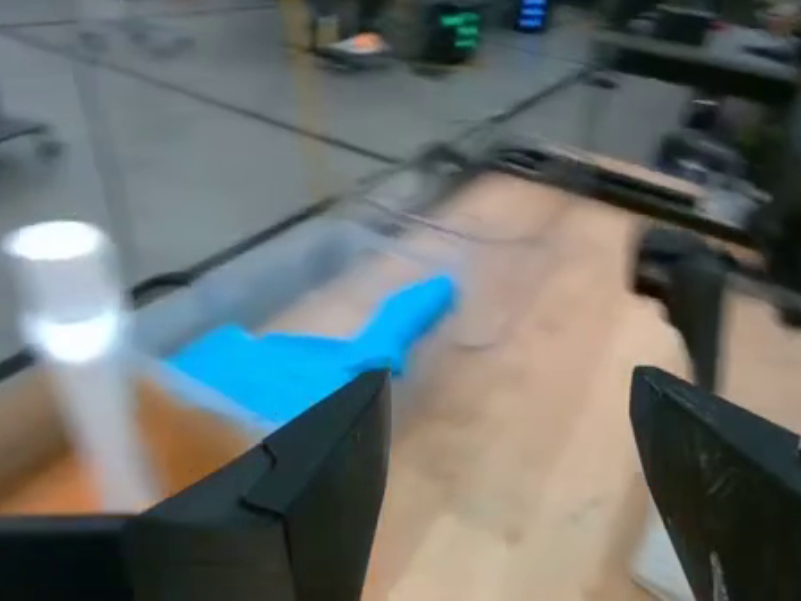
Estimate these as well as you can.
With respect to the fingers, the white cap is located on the left.
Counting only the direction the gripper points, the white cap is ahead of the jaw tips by 4in.
